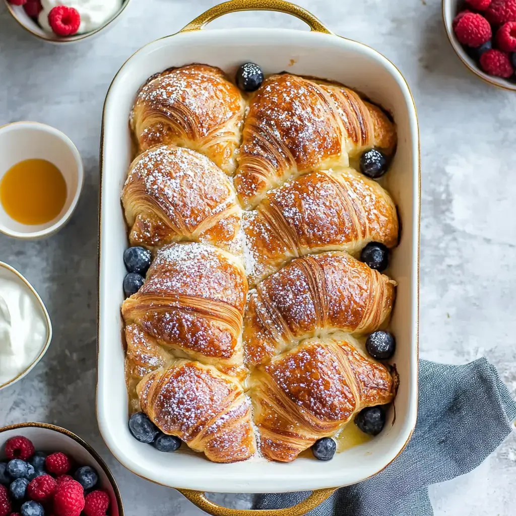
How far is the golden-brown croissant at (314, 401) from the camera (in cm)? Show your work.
Opposite edges: (262, 454), (395, 374)
Real size ~ 10.4 cm
Apparent size = sqrt((395 - 262)**2 + (454 - 374)**2) = 155 px
Focal length ~ 1220 px
Distance from the camera = focal length * real size / apparent size = 1220 * 10.4 / 155 = 81.9 cm
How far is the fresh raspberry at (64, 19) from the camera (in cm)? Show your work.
Opposite edges: (48, 21), (80, 21)
Real size ~ 2.3 cm
Apparent size = 80 - 48 = 32 px
Distance from the camera = focal length * real size / apparent size = 1220 * 2.3 / 32 = 87.7 cm
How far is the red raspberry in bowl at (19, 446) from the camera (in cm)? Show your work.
Opposite edges: (4, 448), (34, 448)
Real size ~ 2.1 cm
Apparent size = 34 - 4 = 30 px
Distance from the camera = focal length * real size / apparent size = 1220 * 2.1 / 30 = 85.4 cm
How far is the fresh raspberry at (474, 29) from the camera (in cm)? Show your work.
Opposite edges: (453, 29), (491, 29)
Real size ~ 2.7 cm
Apparent size = 491 - 453 = 38 px
Distance from the camera = focal length * real size / apparent size = 1220 * 2.7 / 38 = 86.7 cm
